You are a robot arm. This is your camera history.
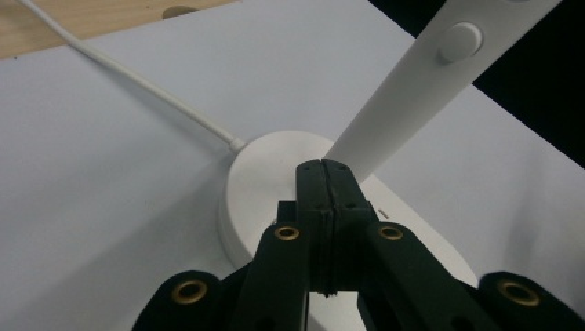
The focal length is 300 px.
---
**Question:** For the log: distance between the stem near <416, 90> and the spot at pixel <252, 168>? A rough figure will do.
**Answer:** Looks like 99 mm.

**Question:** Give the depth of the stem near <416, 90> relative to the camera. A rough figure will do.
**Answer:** The depth is 96 mm.

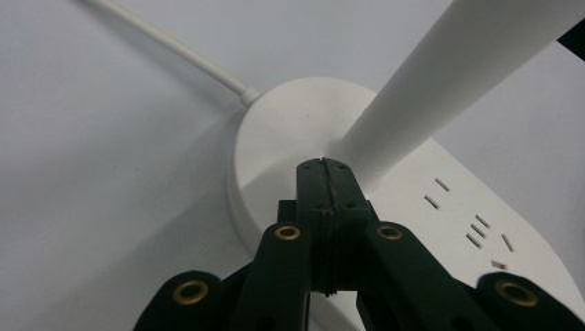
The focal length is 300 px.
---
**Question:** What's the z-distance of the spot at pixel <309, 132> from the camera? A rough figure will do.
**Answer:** Maybe 130 mm.

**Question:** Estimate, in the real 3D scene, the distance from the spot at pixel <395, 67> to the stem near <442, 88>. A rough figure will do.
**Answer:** About 156 mm apart.

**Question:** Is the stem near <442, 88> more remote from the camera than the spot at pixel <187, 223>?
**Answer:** No.

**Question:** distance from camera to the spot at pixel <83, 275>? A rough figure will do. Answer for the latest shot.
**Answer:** About 110 mm.

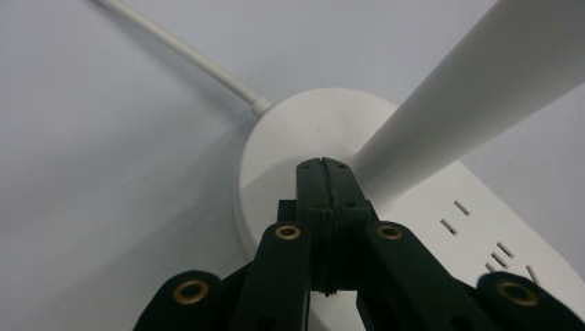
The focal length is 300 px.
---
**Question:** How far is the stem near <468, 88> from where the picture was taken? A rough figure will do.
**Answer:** The stem near <468, 88> sits about 62 mm away.

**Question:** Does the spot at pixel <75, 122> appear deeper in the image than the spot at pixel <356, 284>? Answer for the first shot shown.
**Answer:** Yes.

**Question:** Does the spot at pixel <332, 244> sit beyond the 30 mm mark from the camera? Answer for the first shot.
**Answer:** Yes.

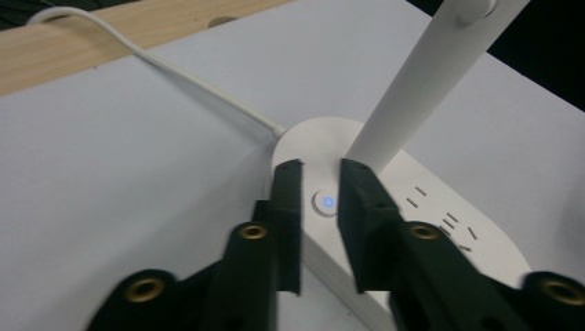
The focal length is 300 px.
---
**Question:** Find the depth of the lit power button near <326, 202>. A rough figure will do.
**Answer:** It's about 164 mm away.

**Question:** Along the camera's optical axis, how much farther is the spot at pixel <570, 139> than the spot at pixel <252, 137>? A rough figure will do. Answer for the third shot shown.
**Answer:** 94 mm, approximately.

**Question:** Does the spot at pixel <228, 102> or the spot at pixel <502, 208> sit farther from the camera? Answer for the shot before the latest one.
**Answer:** The farther one is the spot at pixel <228, 102>.

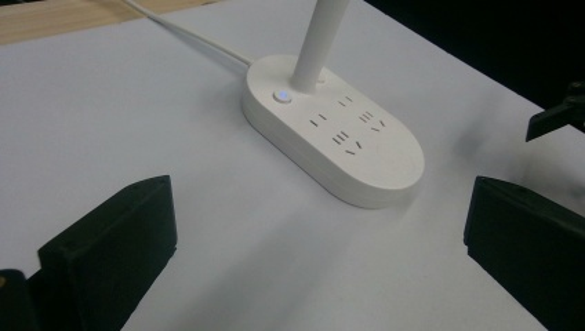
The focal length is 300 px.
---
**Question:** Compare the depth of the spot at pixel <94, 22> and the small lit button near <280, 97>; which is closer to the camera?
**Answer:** The small lit button near <280, 97>, it seems.

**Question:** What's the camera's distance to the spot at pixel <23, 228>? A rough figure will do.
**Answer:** Somewhere near 172 mm.

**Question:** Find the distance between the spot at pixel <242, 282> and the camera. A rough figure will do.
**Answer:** I'd say 186 mm.

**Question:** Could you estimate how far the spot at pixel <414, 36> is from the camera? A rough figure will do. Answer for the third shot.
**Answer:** Its depth is about 221 mm.

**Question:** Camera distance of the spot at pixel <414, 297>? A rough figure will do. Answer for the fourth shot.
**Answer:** Depth: 60 mm.

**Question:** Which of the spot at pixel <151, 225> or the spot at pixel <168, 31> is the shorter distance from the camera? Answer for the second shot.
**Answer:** The closer one is the spot at pixel <151, 225>.

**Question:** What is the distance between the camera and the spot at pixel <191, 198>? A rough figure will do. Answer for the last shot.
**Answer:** Estimated at 211 mm.

